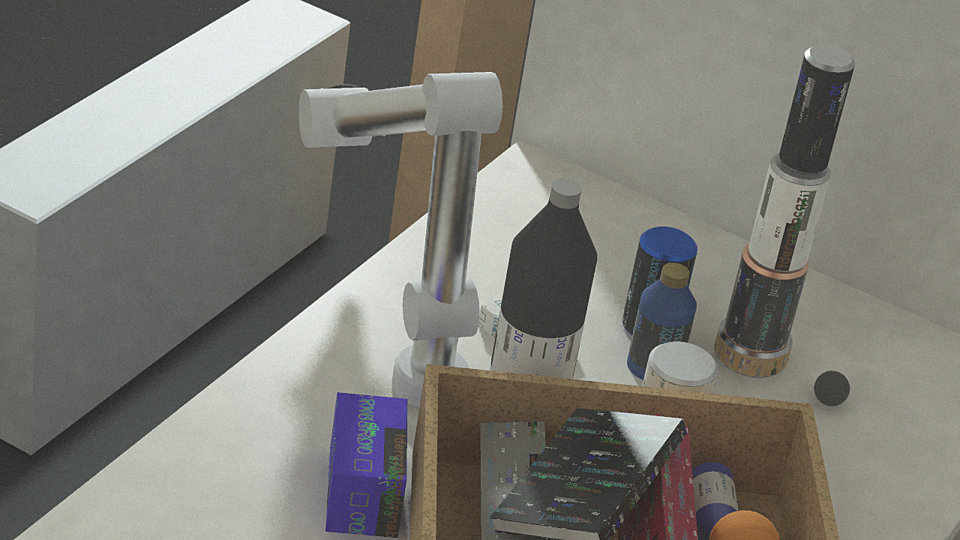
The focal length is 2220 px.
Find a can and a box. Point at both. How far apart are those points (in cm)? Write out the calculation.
Can: pixel (816, 109), depth ≈ 231.9 cm
Box: pixel (367, 465), depth ≈ 218.3 cm
Difference across the image ≈ 58.4 cm
Depth difference = 231.9 − 218.3 = 13.6 cm
Distance = √(difference across the image² + depth difference²) = √(58.4² + 13.6²) = 60.0 cm
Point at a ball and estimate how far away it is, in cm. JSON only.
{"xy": [832, 388], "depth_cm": 246.3}
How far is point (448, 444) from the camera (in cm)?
230.2
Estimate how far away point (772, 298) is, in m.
2.44
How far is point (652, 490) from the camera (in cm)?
215.7
